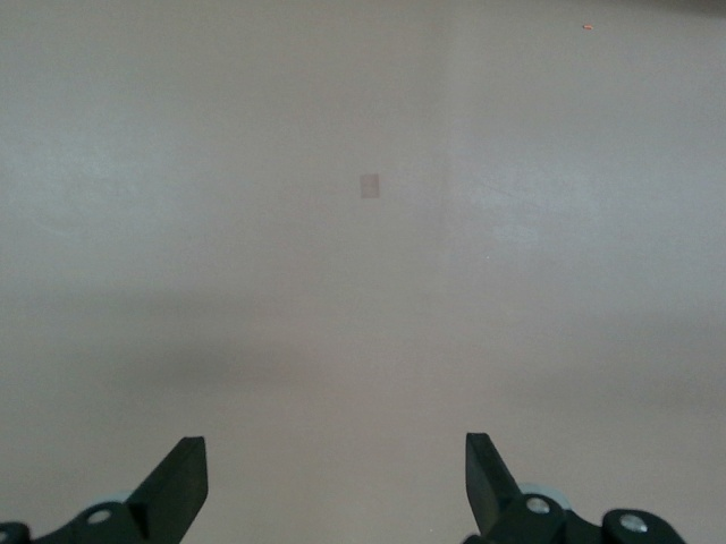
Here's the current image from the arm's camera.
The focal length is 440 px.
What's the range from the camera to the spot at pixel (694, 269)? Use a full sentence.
The spot at pixel (694, 269) sits 58.1 centimetres from the camera.
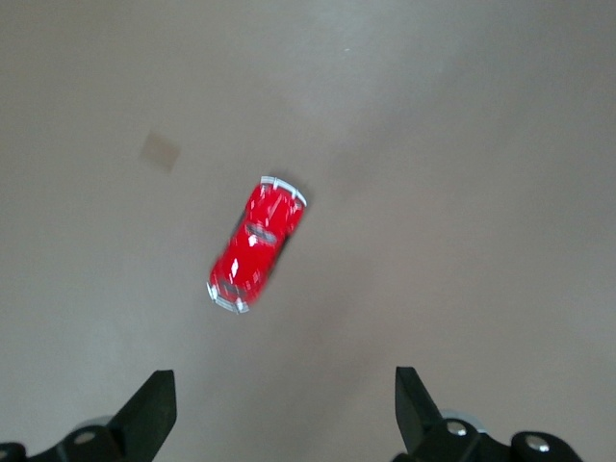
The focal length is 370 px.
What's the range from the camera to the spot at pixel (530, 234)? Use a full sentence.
The spot at pixel (530, 234) sits 33.6 centimetres from the camera.
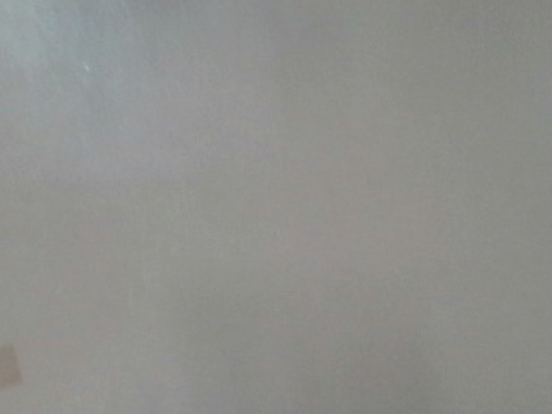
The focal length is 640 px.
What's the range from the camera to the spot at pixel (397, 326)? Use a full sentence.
The spot at pixel (397, 326) sits 36.8 centimetres from the camera.
